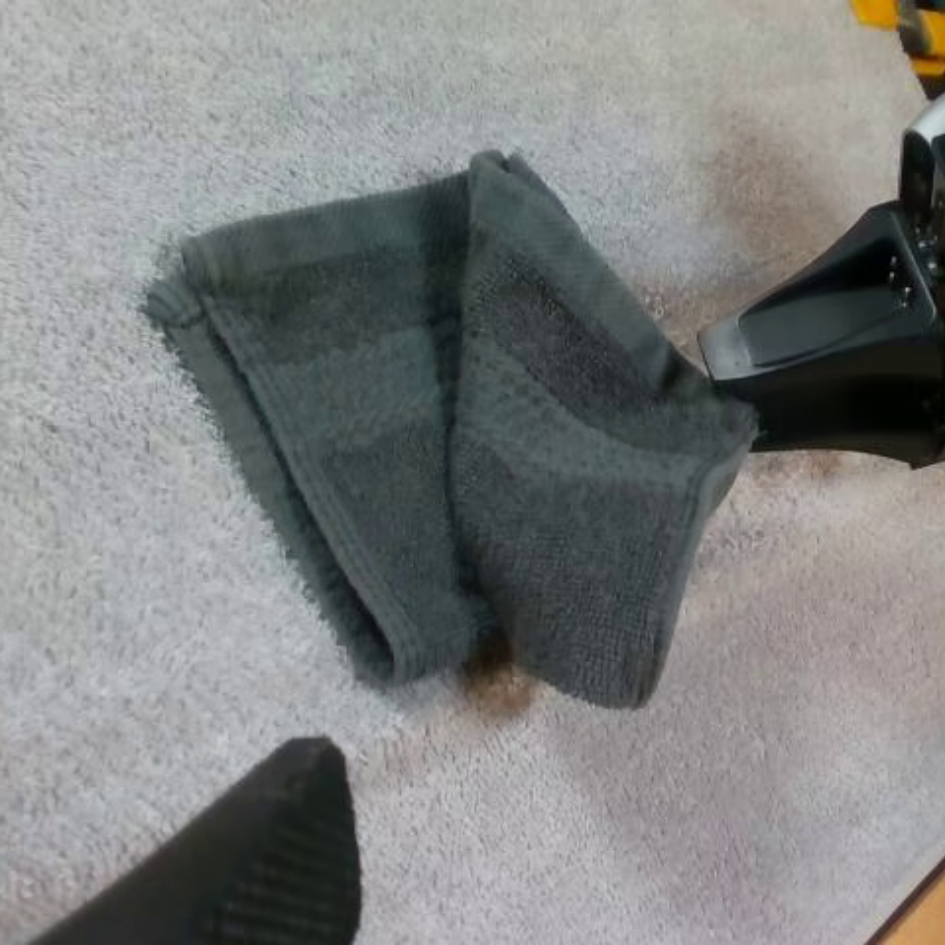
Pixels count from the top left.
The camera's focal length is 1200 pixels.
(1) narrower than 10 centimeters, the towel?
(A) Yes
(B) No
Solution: B
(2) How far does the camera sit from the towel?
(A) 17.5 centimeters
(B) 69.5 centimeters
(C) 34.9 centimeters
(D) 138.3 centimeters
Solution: C
